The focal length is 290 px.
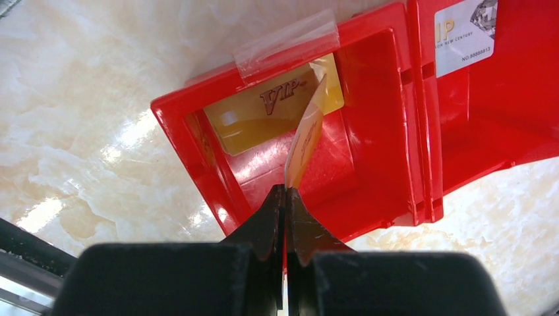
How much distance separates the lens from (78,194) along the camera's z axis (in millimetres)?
197

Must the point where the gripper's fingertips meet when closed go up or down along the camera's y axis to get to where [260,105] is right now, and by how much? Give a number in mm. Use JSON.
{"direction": "up", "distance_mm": 54}

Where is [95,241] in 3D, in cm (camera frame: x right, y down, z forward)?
(-14.4, 6.4, 21.5)

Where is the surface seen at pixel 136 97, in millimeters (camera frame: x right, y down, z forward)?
(-94, -39, 181)

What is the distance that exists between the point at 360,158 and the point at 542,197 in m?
0.30

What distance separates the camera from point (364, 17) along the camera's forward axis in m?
0.12

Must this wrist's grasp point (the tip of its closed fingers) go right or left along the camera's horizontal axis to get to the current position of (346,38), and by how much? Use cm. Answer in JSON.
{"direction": "right", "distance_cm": 2.7}

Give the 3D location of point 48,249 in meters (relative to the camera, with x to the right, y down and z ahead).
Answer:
(-0.177, 0.069, 0.211)

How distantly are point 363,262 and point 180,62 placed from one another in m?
0.18

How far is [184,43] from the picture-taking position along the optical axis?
175 mm

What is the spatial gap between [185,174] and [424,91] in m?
0.17

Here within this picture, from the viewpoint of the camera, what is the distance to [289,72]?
0.594 ft

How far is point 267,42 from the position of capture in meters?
0.11

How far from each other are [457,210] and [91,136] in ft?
1.18

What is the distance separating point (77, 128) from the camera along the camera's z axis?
179 millimetres

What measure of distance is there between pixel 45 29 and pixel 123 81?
4.4 cm

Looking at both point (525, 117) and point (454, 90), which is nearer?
point (525, 117)

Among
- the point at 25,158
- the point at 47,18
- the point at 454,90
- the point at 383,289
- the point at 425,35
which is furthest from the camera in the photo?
the point at 454,90

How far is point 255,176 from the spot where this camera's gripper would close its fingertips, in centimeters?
8.2

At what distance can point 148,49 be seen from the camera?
0.17m

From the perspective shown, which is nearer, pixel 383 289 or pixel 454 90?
pixel 383 289

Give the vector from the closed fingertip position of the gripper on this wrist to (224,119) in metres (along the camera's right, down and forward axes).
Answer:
(-0.039, -0.044, 0.036)

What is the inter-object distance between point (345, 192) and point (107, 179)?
189mm

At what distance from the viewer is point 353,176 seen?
0.25m

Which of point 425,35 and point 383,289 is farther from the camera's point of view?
point 425,35

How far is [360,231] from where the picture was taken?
0.23 m

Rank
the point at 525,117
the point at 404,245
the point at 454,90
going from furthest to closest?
the point at 404,245, the point at 454,90, the point at 525,117
